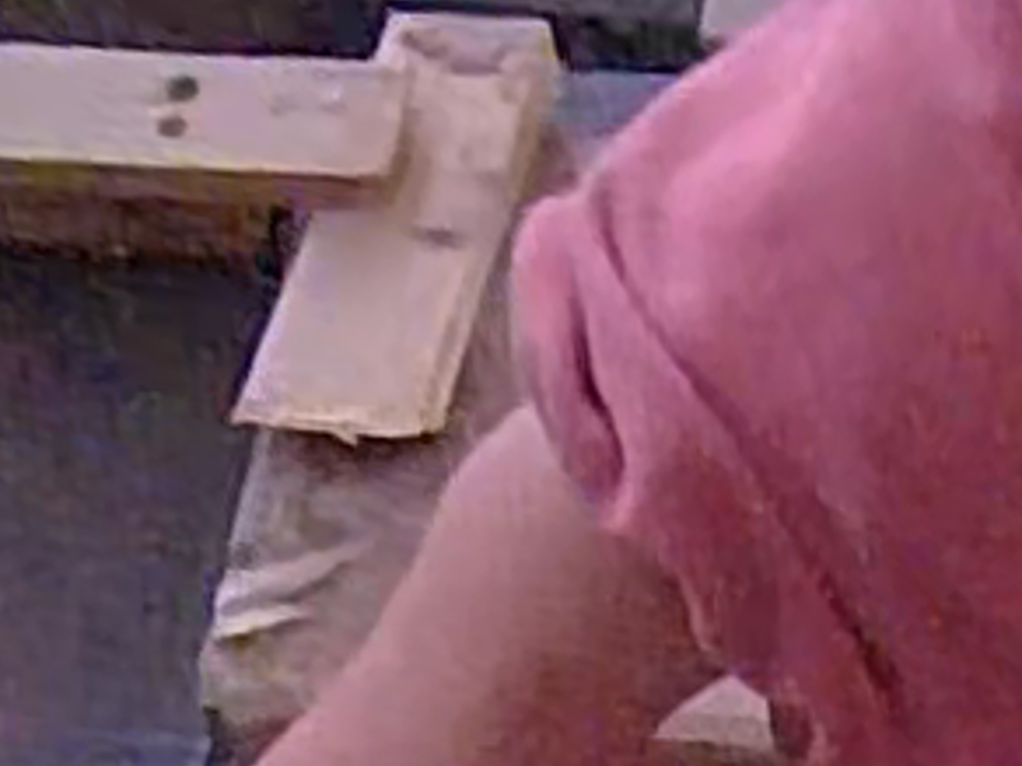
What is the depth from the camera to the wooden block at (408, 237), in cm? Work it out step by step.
Edges: (486, 16), (331, 439)
Real span across the view: about 10.5 cm
Span in pixels = sqrt((486 - 331)^2 + (439 - 16)^2) = 451 px
Focal length: about 2210 px
Depth = focal length * real span / span in pixels = 2210 * 10.5 / 451 = 51.5 cm
